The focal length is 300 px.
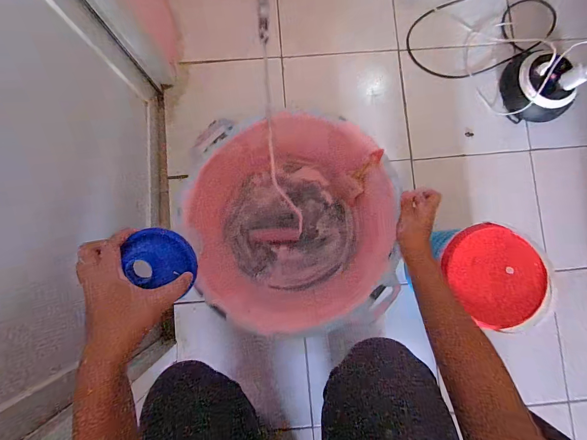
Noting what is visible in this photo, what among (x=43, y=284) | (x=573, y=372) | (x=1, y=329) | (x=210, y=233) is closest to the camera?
(x=1, y=329)

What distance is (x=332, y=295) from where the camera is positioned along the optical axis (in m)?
0.716

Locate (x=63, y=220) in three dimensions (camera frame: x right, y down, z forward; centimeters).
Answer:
(-31.5, 0.1, 40.4)

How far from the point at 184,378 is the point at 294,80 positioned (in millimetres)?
686

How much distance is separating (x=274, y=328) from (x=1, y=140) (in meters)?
0.587

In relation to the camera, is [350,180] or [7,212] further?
[350,180]

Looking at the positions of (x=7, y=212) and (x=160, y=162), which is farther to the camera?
(x=160, y=162)

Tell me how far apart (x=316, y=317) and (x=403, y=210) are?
34.2 centimetres

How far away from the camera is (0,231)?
0.319 m

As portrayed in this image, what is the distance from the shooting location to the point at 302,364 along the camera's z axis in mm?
699

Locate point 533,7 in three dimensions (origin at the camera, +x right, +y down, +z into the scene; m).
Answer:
(0.641, -0.568, 0.789)

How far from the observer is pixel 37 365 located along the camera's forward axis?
1.160ft

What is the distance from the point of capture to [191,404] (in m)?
0.429

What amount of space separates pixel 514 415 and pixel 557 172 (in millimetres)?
639

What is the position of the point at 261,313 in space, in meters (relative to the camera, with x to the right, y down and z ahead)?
(-0.077, 0.223, 0.705)

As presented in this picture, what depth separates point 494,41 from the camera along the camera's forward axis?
76.5 centimetres

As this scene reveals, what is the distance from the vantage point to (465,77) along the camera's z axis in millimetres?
746

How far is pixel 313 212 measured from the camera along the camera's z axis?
72.6cm

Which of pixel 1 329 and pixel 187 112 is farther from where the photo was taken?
pixel 187 112

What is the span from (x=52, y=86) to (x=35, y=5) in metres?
0.099

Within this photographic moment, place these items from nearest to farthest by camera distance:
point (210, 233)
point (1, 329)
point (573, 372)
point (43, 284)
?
point (1, 329) → point (43, 284) → point (210, 233) → point (573, 372)

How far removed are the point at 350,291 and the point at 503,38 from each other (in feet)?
2.498

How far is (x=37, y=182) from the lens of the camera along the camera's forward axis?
0.367 m
